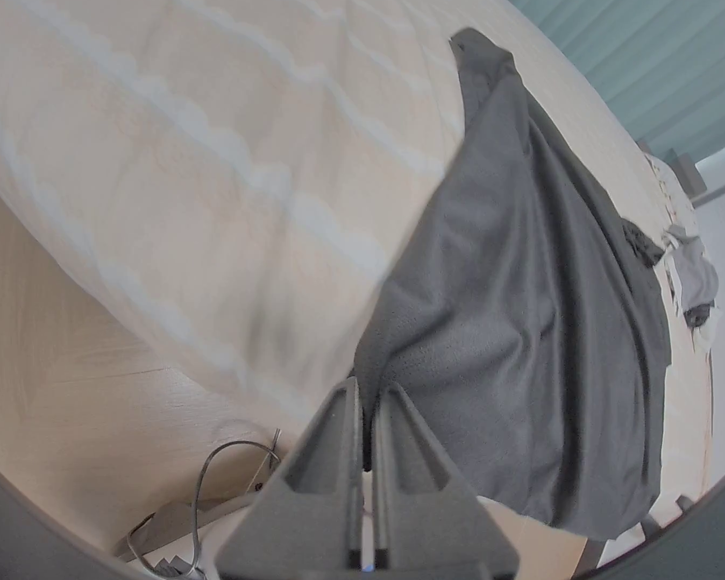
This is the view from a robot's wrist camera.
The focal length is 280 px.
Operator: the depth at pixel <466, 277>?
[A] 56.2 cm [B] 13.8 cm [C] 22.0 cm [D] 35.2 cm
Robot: [B]
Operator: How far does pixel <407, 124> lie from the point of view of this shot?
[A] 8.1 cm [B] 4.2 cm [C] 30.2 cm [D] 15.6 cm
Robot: [D]
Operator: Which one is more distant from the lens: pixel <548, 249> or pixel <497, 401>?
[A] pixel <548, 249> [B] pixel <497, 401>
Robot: [A]
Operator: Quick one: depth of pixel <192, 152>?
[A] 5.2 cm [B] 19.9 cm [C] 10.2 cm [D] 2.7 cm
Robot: [C]
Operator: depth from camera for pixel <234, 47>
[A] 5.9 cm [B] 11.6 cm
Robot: [B]
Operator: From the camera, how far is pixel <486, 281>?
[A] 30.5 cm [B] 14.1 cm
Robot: [B]
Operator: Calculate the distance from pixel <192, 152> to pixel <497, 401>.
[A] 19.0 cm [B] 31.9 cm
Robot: [A]
